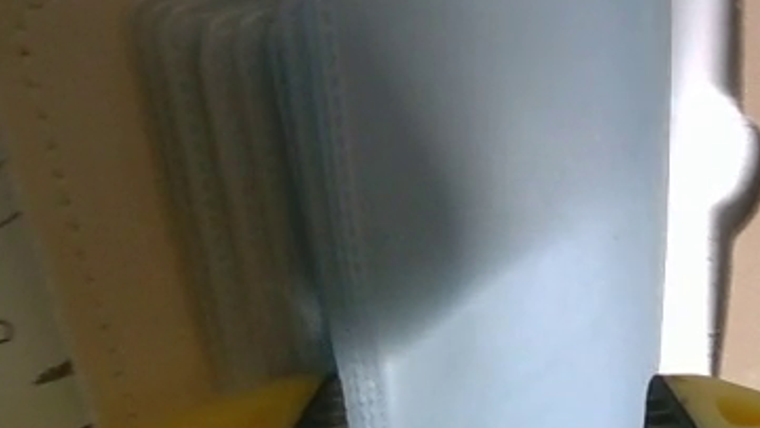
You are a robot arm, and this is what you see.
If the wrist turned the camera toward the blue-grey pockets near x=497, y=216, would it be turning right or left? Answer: right
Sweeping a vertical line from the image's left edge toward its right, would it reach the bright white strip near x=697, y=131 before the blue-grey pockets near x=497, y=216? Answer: no
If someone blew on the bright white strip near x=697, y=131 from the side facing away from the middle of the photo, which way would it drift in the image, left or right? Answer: left
